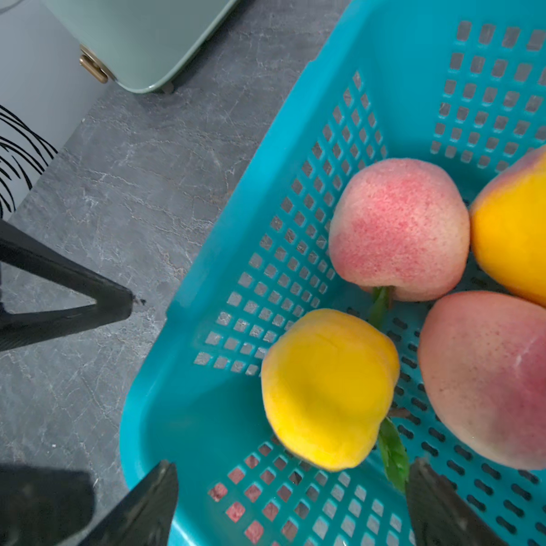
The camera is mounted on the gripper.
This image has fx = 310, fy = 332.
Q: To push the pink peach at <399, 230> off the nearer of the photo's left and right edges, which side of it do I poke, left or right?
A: left
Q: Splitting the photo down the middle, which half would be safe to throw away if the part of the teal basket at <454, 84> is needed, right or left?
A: left
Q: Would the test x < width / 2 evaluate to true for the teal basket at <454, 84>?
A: no
